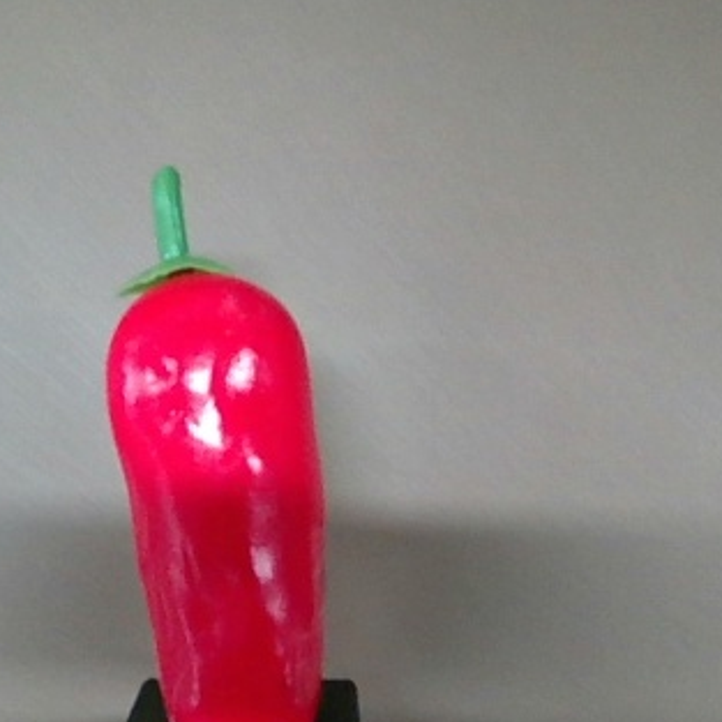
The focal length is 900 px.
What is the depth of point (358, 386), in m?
0.191
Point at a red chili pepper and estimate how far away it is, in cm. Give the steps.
Location: (215, 524)
Edges: (138, 559), (322, 542)
Size in pixels = sqrt((322 - 138)**2 + (559 - 542)**2) = 185 px
Physical size ~ 2.8 cm
Distance = focal length * physical size / size in pixels = 900 * 2.8 / 185 = 13.6 cm
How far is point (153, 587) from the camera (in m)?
0.135
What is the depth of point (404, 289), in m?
0.193
